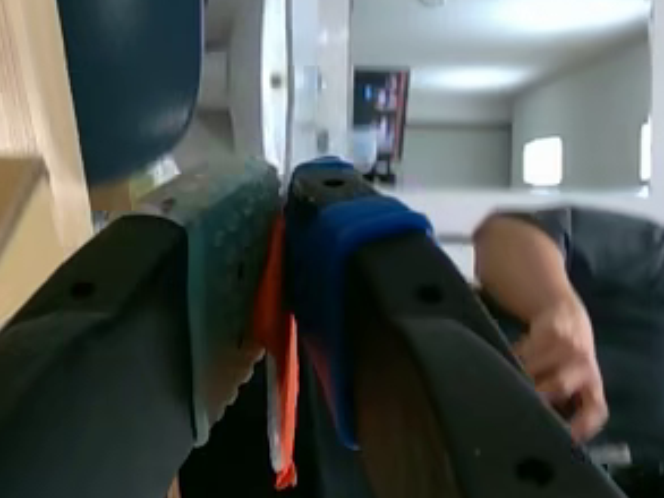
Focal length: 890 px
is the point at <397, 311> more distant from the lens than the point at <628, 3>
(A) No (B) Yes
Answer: A
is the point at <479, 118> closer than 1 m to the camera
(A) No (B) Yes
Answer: A
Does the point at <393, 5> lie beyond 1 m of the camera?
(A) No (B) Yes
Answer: B
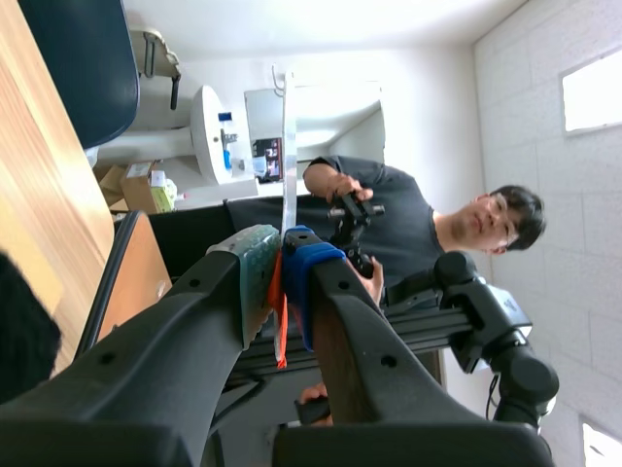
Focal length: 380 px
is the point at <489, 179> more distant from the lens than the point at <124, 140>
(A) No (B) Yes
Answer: B
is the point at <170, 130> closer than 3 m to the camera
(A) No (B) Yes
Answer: B
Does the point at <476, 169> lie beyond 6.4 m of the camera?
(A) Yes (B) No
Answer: B
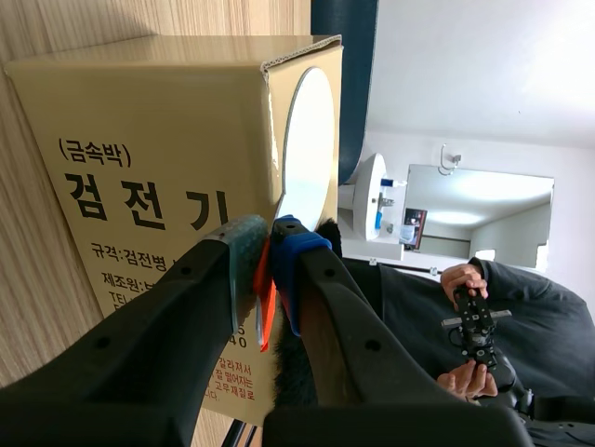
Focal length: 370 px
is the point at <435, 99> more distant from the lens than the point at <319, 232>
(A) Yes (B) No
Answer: A
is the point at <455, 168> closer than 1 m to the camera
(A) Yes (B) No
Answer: B
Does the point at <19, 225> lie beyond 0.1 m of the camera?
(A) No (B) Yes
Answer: B
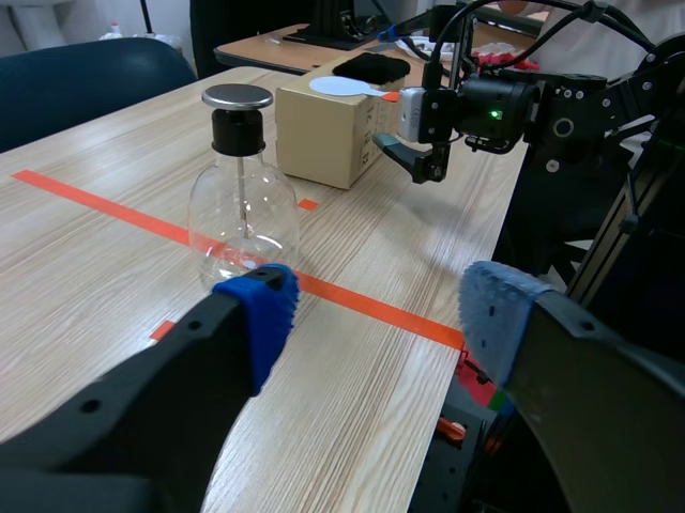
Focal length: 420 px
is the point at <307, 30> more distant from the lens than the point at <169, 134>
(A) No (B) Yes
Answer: B
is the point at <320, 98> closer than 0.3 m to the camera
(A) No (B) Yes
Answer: A
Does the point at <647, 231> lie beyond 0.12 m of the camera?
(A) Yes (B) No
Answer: A
